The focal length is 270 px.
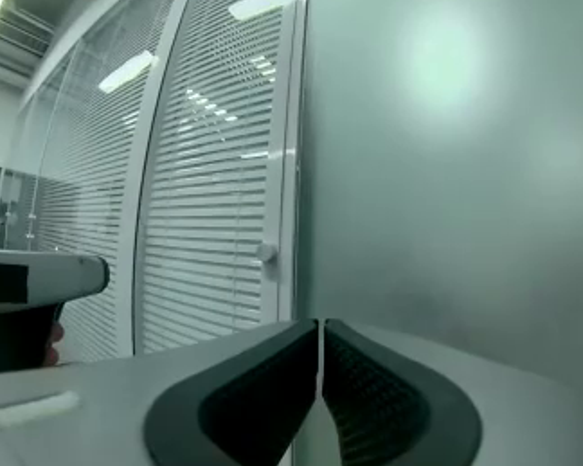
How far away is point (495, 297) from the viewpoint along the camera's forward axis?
28.6 cm

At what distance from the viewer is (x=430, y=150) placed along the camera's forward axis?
1.077 ft

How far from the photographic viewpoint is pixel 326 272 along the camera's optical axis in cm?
40.1

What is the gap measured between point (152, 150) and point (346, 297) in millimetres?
580

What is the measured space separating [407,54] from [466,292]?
1.187 feet

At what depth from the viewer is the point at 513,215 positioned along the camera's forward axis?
10.84 inches

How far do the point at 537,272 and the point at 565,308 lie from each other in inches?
2.47

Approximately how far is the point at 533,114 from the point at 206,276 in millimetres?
595

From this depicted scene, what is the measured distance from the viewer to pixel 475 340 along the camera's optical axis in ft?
0.971

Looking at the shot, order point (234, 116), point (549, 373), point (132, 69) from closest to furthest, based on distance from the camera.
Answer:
point (549, 373) < point (234, 116) < point (132, 69)

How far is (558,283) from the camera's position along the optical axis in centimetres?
24.4

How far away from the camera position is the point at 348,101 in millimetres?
390

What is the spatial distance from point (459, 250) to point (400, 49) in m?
0.322

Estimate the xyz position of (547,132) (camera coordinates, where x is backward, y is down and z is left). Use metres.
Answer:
(-0.247, -0.123, -0.333)

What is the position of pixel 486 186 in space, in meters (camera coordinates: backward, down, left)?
(-0.292, -0.055, -0.250)

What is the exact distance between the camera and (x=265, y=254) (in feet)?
1.429

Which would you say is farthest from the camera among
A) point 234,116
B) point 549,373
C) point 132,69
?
point 132,69

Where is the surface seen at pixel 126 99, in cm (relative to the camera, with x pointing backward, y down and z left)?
(-74.8, -40.4, 53.6)

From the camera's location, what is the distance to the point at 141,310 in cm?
61.9

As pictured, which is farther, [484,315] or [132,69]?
[132,69]

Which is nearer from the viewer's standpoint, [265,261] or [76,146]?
[265,261]

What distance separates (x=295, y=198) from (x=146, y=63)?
71.8cm
